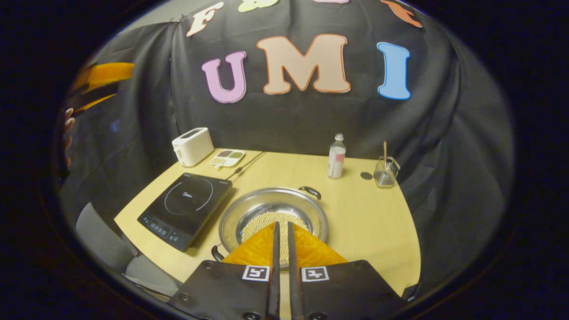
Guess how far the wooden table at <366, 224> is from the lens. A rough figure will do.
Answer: 37 cm
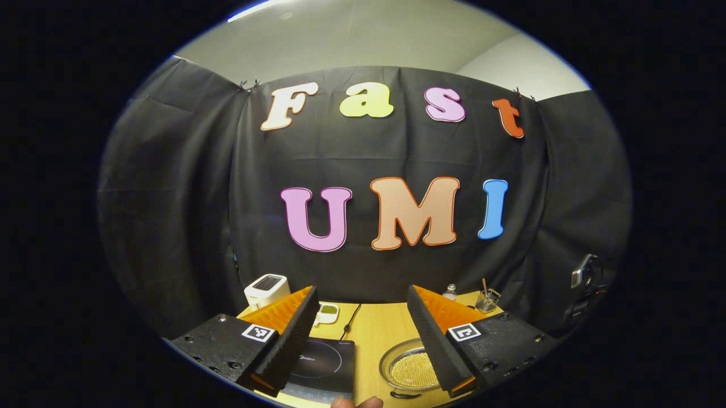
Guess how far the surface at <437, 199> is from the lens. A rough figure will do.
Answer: 61 cm
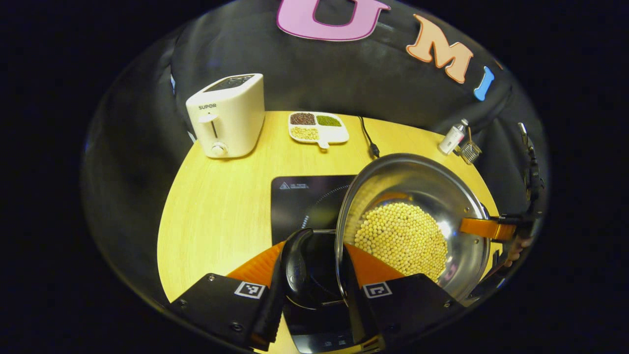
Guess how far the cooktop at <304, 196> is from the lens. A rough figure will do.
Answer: 21 cm
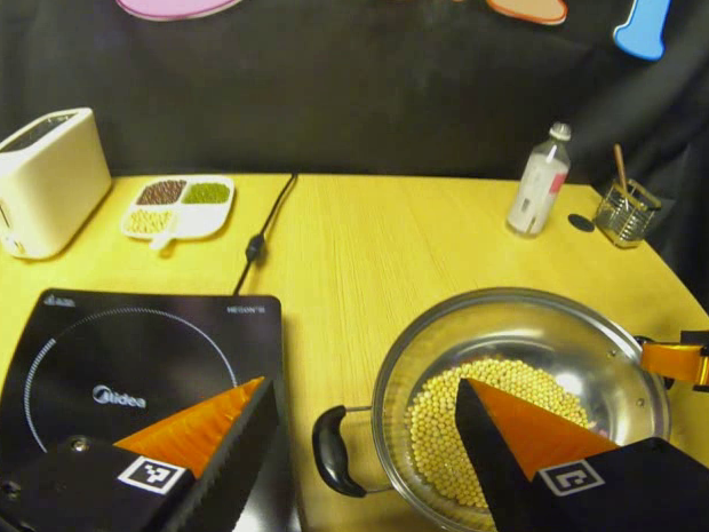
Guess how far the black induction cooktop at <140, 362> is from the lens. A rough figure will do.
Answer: 25 cm
